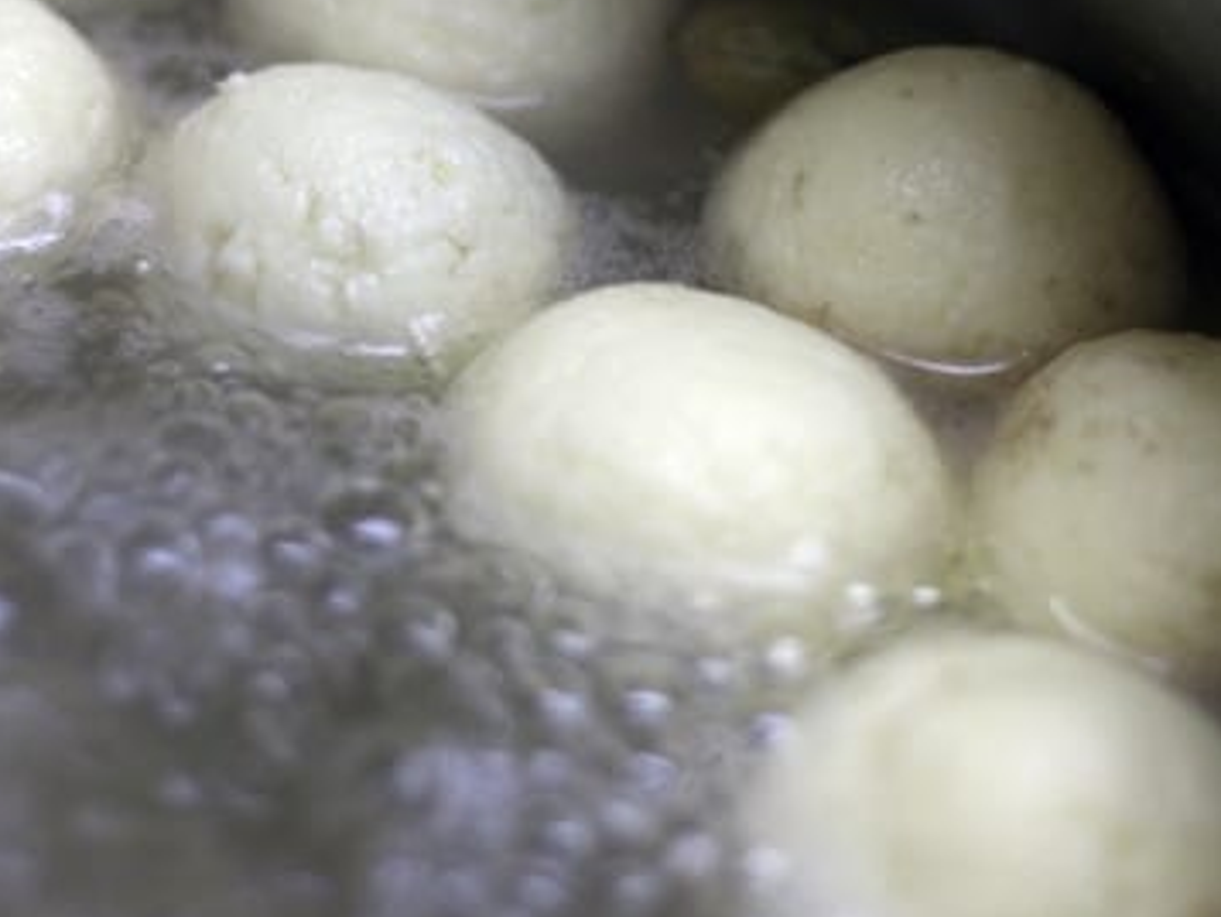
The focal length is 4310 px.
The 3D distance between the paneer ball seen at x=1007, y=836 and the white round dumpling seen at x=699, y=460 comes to 0.044 m.
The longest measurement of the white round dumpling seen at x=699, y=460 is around 0.043 m.
